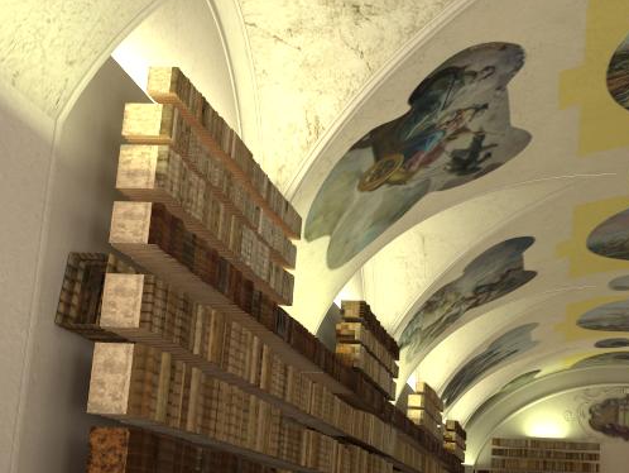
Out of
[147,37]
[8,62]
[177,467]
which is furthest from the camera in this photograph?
[147,37]

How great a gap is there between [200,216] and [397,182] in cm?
590

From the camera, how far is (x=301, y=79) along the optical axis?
11369 millimetres

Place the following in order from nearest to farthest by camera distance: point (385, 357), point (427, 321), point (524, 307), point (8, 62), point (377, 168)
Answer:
point (8, 62), point (377, 168), point (385, 357), point (427, 321), point (524, 307)

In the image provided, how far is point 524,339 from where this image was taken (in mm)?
28477

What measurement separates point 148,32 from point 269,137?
9.11 feet

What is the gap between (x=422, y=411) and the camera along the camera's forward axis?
2255 centimetres

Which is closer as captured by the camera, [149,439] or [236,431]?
[149,439]

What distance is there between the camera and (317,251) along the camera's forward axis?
13.4 metres

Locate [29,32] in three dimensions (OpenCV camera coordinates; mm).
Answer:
(-1641, -1179, 6771)

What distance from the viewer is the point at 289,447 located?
1129cm

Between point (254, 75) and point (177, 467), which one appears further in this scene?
point (254, 75)

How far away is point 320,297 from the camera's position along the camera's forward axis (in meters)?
14.4

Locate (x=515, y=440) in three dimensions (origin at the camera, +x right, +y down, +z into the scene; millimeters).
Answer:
(6331, 6423, 34626)

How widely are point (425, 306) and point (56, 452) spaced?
499 inches

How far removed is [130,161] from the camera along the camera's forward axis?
304 inches

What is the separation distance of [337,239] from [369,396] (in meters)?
3.23

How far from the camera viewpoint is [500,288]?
2213cm

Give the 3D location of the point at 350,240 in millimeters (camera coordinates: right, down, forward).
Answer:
(460, 57, 14219)

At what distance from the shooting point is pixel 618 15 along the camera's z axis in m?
11.9

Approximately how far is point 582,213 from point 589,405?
1797 cm

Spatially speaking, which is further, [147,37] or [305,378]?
[305,378]

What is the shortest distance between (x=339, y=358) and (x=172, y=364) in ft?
19.9
